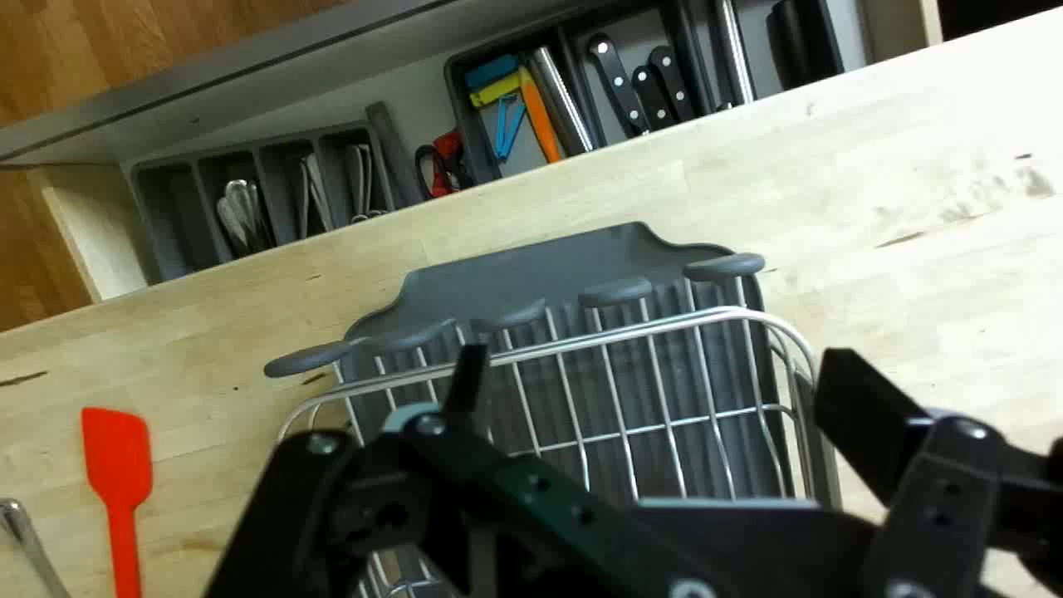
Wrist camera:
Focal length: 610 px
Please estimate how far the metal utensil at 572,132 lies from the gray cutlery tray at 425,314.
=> 22.4 centimetres
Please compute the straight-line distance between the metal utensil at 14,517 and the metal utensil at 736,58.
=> 73.4 centimetres
